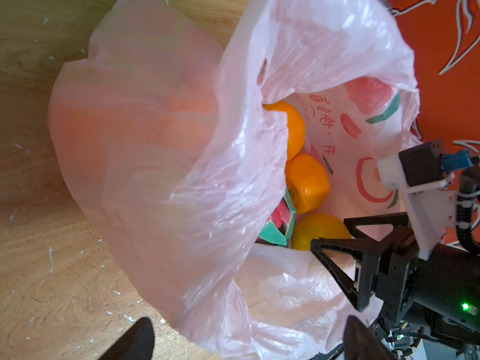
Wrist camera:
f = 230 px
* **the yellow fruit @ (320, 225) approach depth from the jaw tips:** 17.9 centimeters
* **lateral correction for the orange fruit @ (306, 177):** right
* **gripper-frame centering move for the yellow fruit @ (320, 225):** right: 9.5 centimeters / down: 7.0 centimeters
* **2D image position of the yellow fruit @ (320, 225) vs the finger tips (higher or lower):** higher
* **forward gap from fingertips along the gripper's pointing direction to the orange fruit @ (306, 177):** 19.3 centimeters
